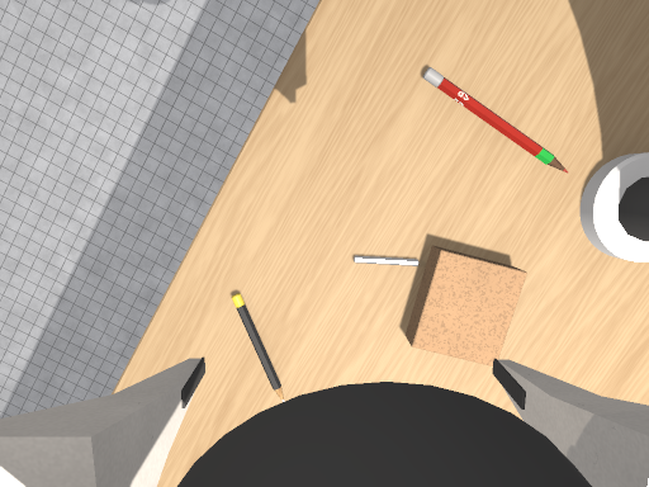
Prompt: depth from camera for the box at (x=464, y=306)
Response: It's 13.2 inches away.

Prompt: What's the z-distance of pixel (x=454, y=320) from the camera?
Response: 13.2 inches.

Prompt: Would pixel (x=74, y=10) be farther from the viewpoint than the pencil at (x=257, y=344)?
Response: yep

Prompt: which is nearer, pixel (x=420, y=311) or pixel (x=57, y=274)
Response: The nearer one is pixel (x=420, y=311).

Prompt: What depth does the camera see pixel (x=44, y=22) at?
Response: Around 42.6 inches.

